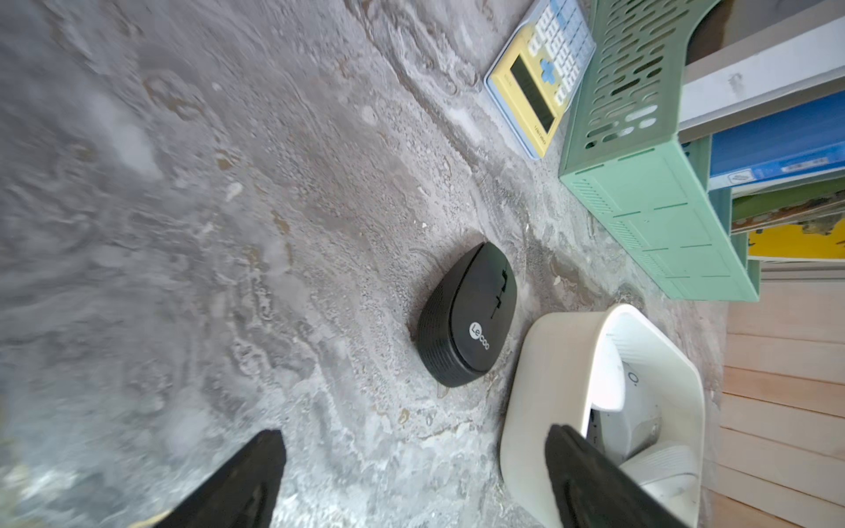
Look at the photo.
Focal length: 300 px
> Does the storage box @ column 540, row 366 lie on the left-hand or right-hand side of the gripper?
right
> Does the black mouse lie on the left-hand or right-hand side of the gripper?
right
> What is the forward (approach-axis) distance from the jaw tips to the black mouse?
85mm
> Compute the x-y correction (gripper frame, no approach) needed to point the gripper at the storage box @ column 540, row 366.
right: 89mm, down: 64mm
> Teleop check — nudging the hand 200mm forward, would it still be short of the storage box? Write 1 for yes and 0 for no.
0
